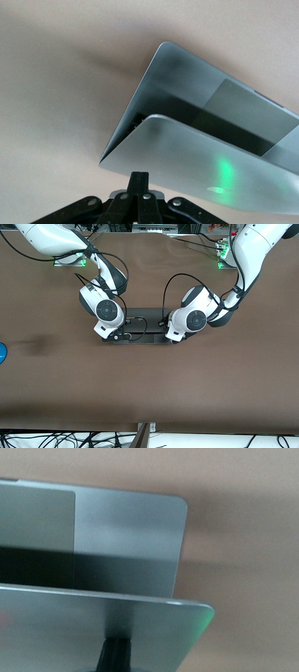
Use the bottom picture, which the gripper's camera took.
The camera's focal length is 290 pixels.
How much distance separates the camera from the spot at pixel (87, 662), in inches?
6.9 in.
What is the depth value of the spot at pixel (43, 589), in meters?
0.128 m.
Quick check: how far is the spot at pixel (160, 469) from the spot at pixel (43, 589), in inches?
5.0 in.
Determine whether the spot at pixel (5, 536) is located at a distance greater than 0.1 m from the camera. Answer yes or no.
Yes.
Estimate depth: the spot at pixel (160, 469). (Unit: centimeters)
21.0 cm.
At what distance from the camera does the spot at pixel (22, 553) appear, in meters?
0.219 m.
